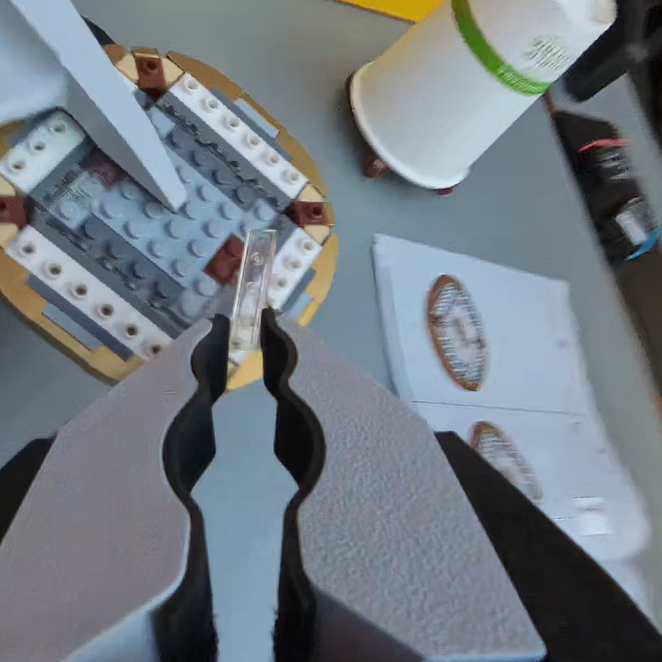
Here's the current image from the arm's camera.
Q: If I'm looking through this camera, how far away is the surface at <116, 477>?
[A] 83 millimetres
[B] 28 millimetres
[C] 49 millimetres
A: A
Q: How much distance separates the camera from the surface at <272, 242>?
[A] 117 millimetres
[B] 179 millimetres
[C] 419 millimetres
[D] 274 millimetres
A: B
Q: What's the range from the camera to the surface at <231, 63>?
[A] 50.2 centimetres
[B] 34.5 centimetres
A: B
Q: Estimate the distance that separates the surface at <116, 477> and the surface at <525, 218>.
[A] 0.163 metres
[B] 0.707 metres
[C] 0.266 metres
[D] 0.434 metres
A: D
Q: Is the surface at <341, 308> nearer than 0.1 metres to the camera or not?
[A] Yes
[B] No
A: B
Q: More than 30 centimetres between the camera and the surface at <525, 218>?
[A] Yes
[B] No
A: A
